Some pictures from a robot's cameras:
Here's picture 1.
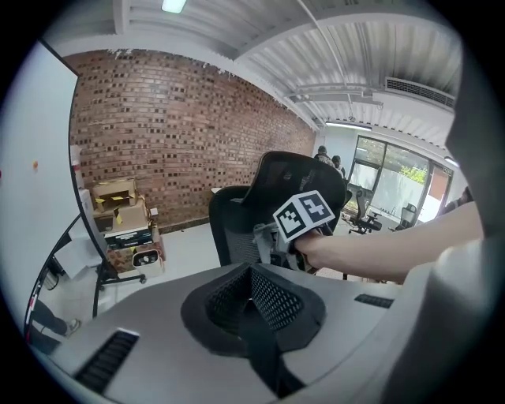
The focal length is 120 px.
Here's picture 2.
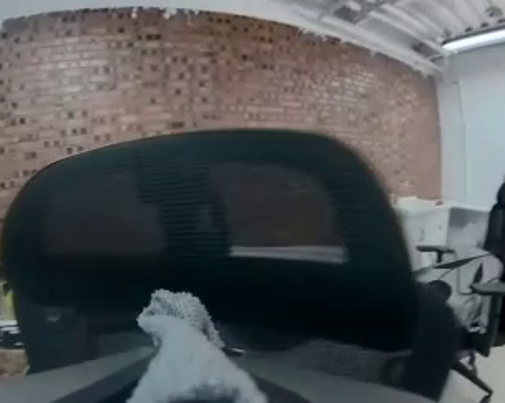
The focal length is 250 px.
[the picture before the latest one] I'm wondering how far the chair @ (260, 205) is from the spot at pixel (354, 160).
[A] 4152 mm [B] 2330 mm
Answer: [A] 4152 mm
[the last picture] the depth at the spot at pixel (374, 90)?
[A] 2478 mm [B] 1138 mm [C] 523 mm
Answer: [A] 2478 mm
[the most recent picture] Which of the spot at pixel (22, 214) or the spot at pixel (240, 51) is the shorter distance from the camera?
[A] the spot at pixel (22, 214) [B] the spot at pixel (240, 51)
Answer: [A] the spot at pixel (22, 214)
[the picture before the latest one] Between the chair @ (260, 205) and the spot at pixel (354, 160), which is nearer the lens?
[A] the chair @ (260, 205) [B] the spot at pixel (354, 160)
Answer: [A] the chair @ (260, 205)
